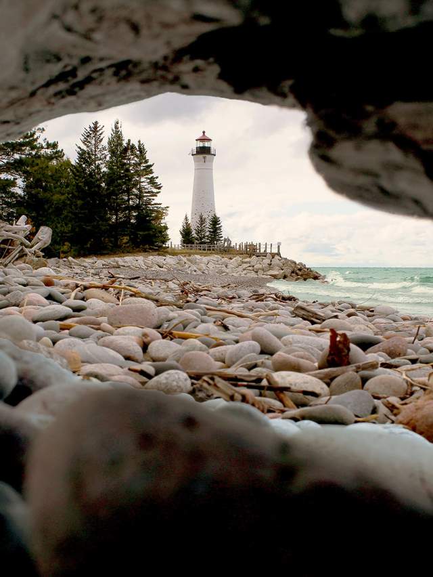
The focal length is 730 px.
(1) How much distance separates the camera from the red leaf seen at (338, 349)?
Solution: 244.8 cm, roughly.
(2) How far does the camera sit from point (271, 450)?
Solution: 156.8 cm or so.
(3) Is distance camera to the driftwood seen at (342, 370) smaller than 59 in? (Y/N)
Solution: N.
